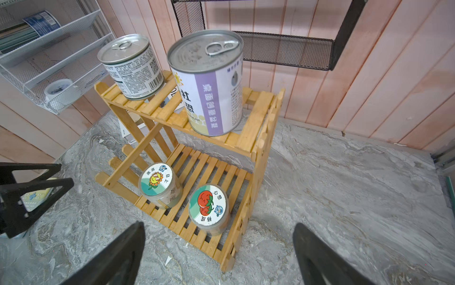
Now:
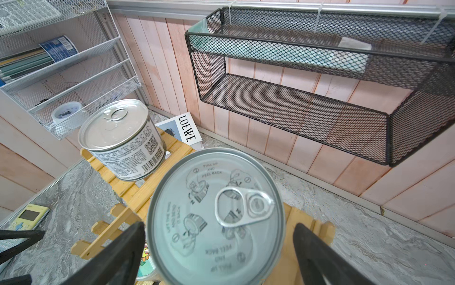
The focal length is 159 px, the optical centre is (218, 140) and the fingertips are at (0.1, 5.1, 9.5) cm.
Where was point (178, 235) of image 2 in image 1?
[186, 62]
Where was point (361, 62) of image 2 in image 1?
out of view
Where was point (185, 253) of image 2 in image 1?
[191, 66]
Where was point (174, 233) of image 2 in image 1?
[184, 62]
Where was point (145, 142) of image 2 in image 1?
[149, 61]
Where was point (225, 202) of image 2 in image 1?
[211, 49]
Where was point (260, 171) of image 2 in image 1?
[230, 38]
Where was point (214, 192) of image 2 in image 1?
[204, 46]
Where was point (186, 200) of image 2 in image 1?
[188, 52]
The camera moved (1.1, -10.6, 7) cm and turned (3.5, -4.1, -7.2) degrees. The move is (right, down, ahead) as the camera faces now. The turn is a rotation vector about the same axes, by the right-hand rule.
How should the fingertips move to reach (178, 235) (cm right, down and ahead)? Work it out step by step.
Match in image 1: (186, 62)
Lens distortion: small, but non-square pixels can throw off triangulation
Depth by eye ≈ 8.3 cm
Right of the camera ≈ -2.1 cm
Down from the camera ≈ 4.6 cm
Offset = (right, down, depth) − fingertips = (-2.1, 4.6, 8.3) − (0.1, 5.1, 9.5) = (-2.2, -0.5, -1.2) cm
Would closing now pinch that exact spot? maybe
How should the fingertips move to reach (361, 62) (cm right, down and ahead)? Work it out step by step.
Match in image 1: out of view, so can't triangulate
Depth by eye ≈ 17.2 cm
Right of the camera ≈ 15.5 cm
Down from the camera ≈ -7.9 cm
Offset = (right, down, depth) − fingertips = (15.5, -7.9, 17.2) − (0.1, 5.1, 9.5) = (15.4, -13.0, 7.7) cm
Would closing now pinch that exact spot? no
